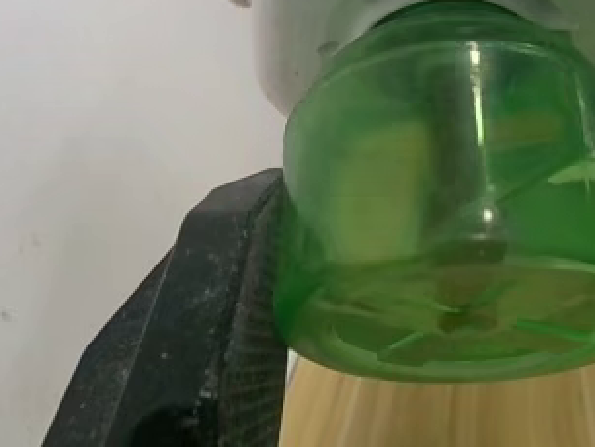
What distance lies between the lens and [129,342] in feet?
0.227

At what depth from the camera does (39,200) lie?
13.88 inches

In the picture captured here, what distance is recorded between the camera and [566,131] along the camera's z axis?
0.072 m

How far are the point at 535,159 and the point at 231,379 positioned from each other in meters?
0.033

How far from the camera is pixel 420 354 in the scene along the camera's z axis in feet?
0.282

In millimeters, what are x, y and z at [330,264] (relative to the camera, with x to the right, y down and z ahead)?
(3, 4, 72)

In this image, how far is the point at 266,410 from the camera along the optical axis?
77 millimetres

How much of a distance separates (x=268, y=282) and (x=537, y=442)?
1.138 ft

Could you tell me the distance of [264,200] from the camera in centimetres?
8.4

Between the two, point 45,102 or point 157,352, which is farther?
point 45,102

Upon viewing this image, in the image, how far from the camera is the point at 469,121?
0.070 m

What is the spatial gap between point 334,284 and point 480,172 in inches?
0.67

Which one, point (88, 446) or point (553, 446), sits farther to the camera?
point (553, 446)

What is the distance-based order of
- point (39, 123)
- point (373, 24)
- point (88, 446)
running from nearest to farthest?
1. point (88, 446)
2. point (373, 24)
3. point (39, 123)

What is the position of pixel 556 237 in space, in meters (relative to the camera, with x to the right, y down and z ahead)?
(0.023, 0.001, 0.067)

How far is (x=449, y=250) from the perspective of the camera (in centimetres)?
6.7

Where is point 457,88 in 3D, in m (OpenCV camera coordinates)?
(0.015, -0.013, 0.072)

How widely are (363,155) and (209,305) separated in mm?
20

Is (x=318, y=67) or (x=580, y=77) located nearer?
(x=580, y=77)

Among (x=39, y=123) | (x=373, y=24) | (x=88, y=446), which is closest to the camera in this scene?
(x=88, y=446)

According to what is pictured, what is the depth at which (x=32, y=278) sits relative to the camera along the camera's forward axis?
33.9 cm
